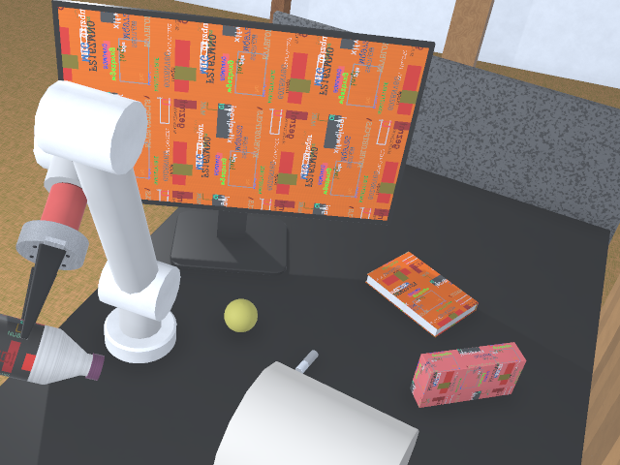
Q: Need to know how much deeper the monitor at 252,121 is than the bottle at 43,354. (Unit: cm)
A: 45cm
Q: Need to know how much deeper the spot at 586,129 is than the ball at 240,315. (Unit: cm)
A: 32cm
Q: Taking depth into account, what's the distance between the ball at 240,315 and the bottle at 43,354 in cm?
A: 44cm
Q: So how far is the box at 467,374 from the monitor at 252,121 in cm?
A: 55cm
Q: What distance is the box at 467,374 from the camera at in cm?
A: 117cm
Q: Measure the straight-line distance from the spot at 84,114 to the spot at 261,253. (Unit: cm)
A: 65cm
